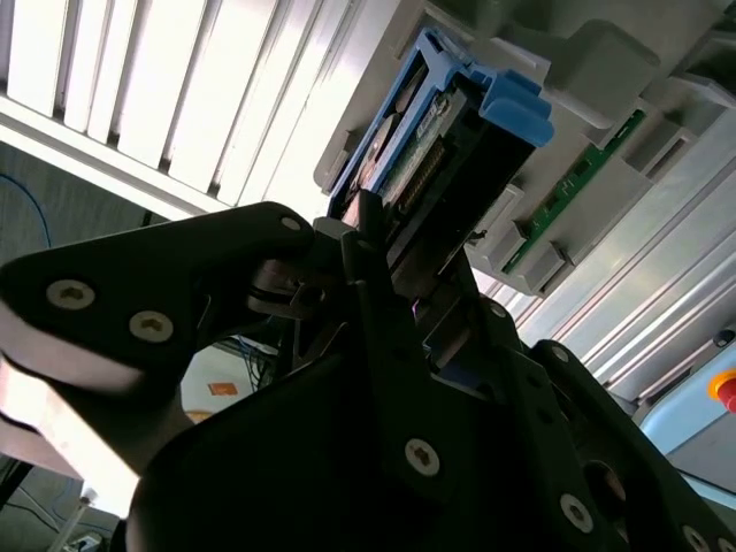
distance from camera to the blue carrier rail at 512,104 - 11 cm
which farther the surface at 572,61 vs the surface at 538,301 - the surface at 538,301
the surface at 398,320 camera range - 9 cm
